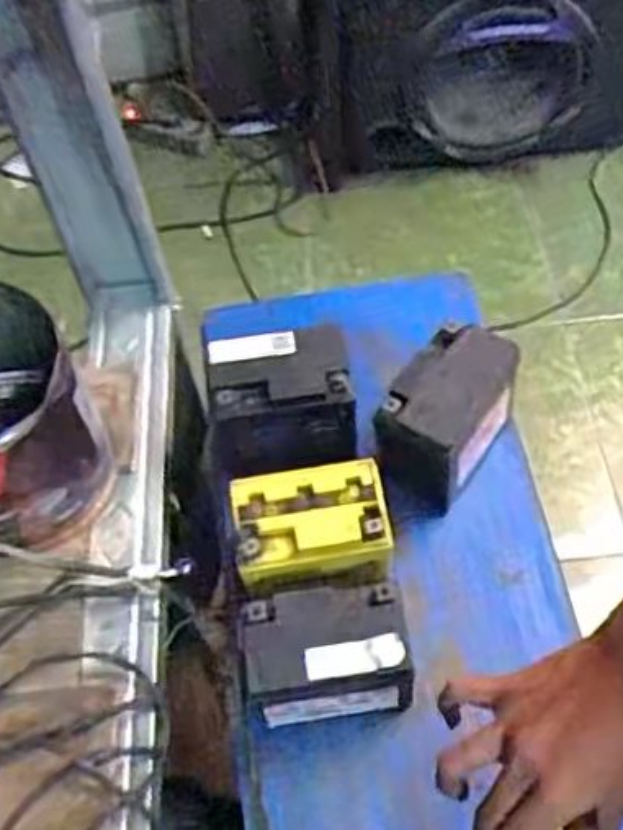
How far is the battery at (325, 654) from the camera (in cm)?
65.2
